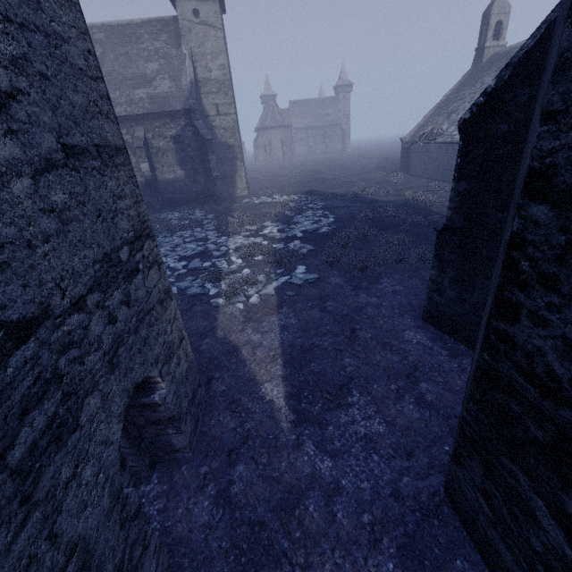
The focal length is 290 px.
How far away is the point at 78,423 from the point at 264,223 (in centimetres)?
1466

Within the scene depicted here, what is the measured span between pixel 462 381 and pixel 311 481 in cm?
316

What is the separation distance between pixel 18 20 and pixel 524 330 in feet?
13.7

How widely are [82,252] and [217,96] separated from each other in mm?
25775

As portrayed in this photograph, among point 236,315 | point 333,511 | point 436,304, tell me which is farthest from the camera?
point 236,315

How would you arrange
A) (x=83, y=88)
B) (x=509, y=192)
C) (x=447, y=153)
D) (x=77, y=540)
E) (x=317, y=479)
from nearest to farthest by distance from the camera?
(x=77, y=540) → (x=83, y=88) → (x=317, y=479) → (x=509, y=192) → (x=447, y=153)

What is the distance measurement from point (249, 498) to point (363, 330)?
13.3 ft

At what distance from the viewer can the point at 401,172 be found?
29250mm

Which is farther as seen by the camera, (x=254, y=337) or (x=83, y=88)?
(x=254, y=337)

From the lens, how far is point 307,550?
3170mm

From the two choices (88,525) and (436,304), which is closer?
(88,525)

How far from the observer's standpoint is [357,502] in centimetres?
353

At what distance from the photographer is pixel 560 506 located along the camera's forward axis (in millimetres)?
1956

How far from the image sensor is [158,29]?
21.5m

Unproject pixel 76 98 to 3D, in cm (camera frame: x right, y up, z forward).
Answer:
(-185, 165, 252)

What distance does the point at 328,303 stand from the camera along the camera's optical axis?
7828 millimetres

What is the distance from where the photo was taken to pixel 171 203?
24.0 metres

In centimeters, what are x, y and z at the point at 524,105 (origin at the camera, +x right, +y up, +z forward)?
(324, 246, 389)

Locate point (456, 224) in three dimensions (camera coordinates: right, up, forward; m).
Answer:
(3.16, 1.14, 5.31)

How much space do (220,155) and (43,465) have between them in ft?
87.4

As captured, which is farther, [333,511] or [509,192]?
[509,192]

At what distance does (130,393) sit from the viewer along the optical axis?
279cm

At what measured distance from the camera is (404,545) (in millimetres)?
3123
